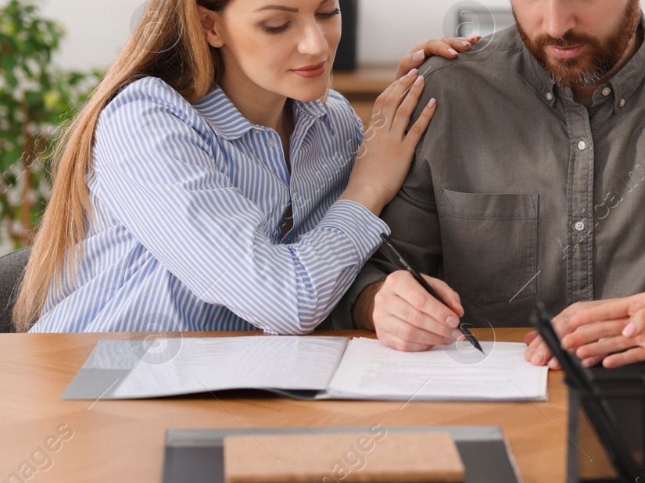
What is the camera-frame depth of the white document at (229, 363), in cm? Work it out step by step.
Edge pixels: (130, 370), (340, 360)
Real size across the line of sight ≈ 20.2 cm
Apparent size = √((340 - 130)² + (370 - 360)²) = 210 px
Focal length ≈ 2960 px
Distance = focal length × real size / apparent size = 2960 × 20.2 / 210 = 284.7 cm
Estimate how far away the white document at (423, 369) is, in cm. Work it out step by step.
Edge pixels: (337, 368), (547, 375)
Real size across the line of sight ≈ 20.2 cm
Apparent size = √((547 - 337)² + (375 - 368)²) = 210 px
Distance = focal length × real size / apparent size = 2960 × 20.2 / 210 = 284.7 cm
